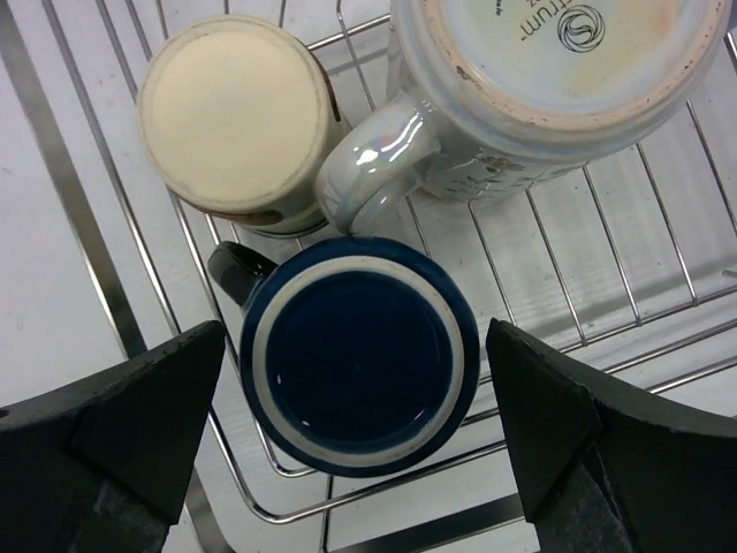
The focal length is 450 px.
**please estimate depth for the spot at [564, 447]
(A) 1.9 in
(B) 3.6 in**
B

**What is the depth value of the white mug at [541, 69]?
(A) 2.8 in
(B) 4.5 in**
B

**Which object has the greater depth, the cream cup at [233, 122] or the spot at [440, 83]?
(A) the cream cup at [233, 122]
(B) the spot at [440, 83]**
A

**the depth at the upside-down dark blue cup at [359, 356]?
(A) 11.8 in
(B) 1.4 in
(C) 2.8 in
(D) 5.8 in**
D

